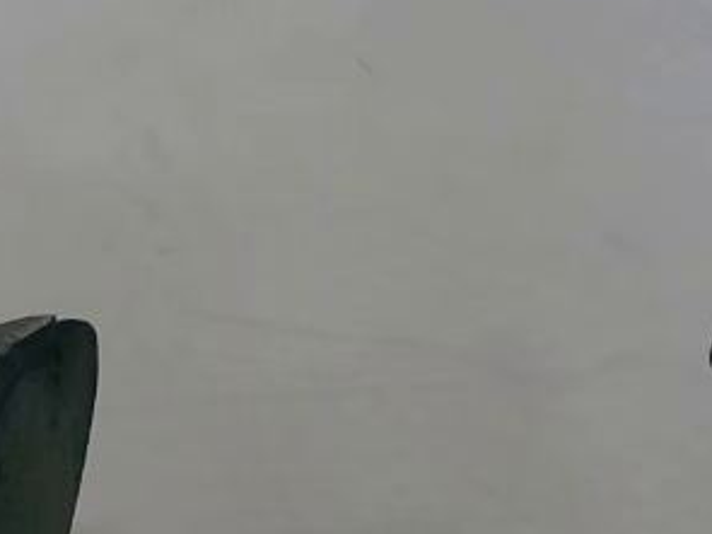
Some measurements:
> Measured from the camera, is the surface at x=206, y=199 farther than the surface at x=404, y=525?
yes
> Report the depth value at the surface at x=317, y=324. Roughly is fine. Write numbers in words.
fifteen centimetres
> Guess how far the surface at x=459, y=305 is from the lens. Roughly is fine. Write numbers in words.
sixteen centimetres
> Determine the distance from the surface at x=459, y=305 to the surface at x=206, y=199. Roughly is fine. Write numbers in words.
five centimetres
> Work out how far the surface at x=206, y=334 is from the camera's viewpoint. Roughly is fine. Write numbers in words.
fifteen centimetres
> distance from camera to the surface at x=377, y=346? Roughly is fine. Write numbers in words.
fifteen centimetres
> How far is the surface at x=252, y=310 from me, looking through this camera? Roughly is fine. Write numbers in words.
fifteen centimetres
